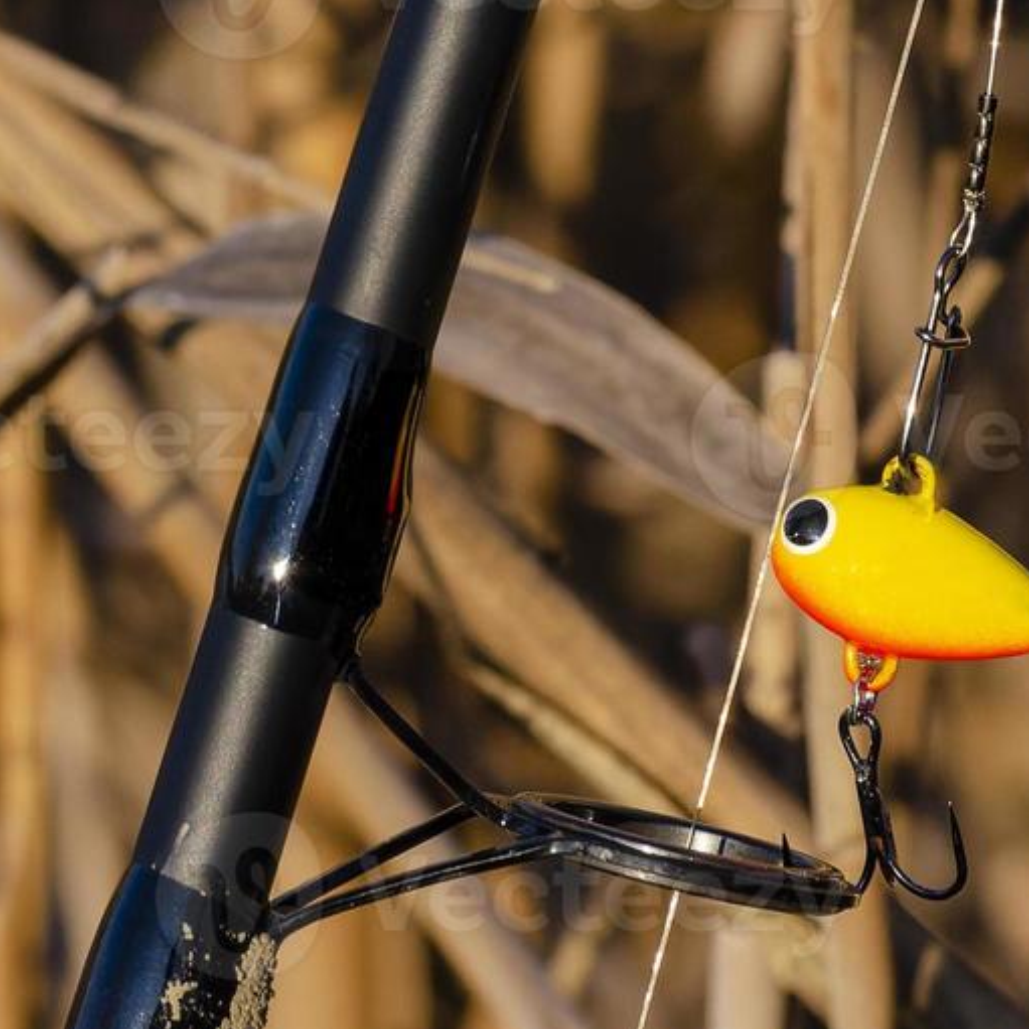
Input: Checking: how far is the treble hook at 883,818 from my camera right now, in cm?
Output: 18.7 cm.
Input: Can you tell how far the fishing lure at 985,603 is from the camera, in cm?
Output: 17.9 cm.
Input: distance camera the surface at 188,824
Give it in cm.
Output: 16.5 cm.
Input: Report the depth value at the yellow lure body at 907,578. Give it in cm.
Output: 17.8 cm.
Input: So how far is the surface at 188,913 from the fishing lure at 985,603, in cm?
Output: 6.2 cm.
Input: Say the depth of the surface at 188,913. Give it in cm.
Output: 16.4 cm.
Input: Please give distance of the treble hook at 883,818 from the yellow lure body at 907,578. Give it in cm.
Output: 2.0 cm.
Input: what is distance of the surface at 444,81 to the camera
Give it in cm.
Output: 16.6 cm.
